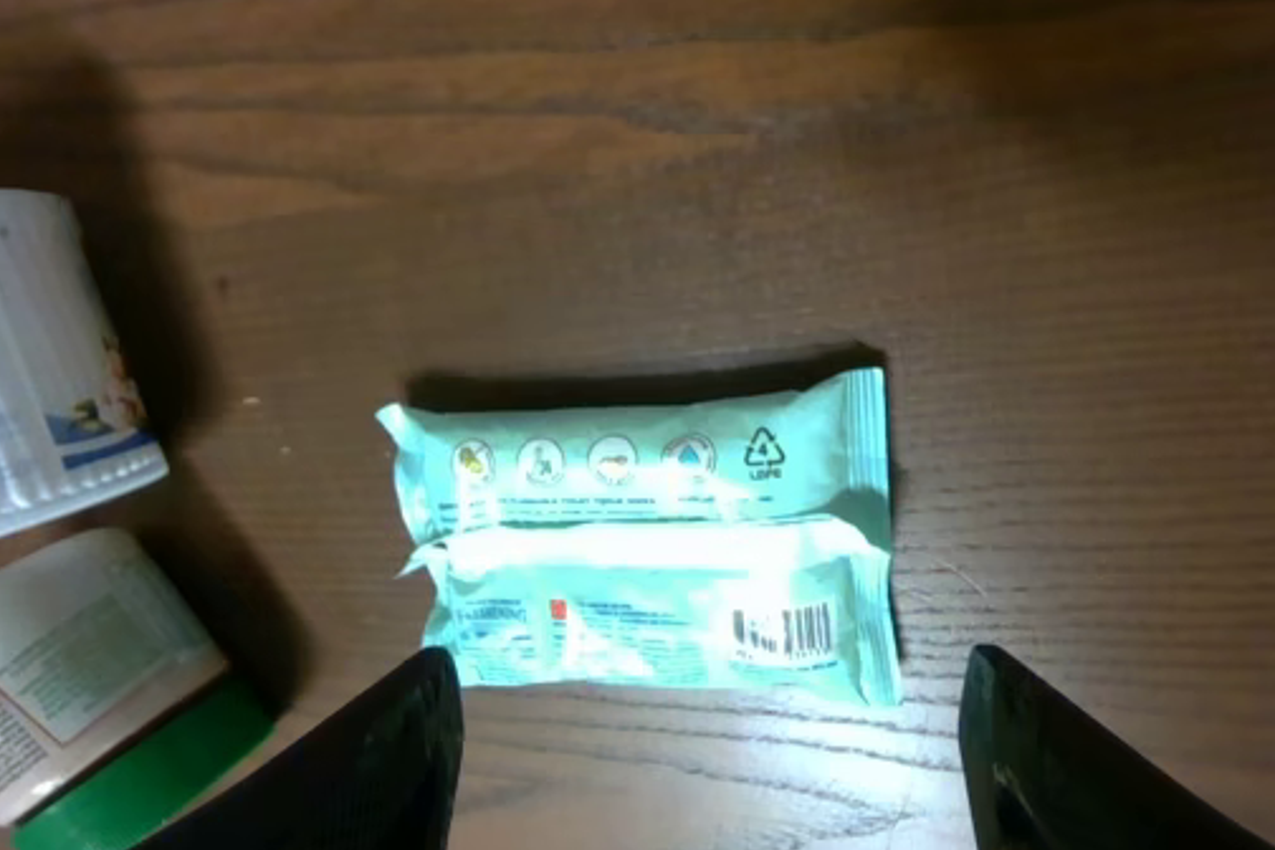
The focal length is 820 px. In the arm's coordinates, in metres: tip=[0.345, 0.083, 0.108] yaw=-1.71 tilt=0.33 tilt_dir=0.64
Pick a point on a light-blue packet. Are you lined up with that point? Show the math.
Light-blue packet: at (648, 537)
Spot straight below the gripper: (804, 489)
Offset right in the image ~ -0.037 m
Offset up in the image ~ -0.014 m
Image right, in the arm's axes = (cos(yaw), sin(yaw)) = (cos(-1.71), sin(-1.71)) = (-0.139, -0.990)
Image up, in the arm's axes = (-sin(yaw), cos(yaw)) = (0.990, -0.139)
Move = offset right * image right + offset up * image up = -0.037 * (-0.139, -0.990) + (-0.014) * (0.990, -0.139) = (-0.009, 0.039) m
Target = tip + move = (0.345, 0.083) + (-0.009, 0.039) = (0.336, 0.122) m
Length of the move = sqrt((-0.009)**2 + 0.039**2) = 0.040 m
Lined up (within 0.02 m)? 0.040 >= 0.02, so no
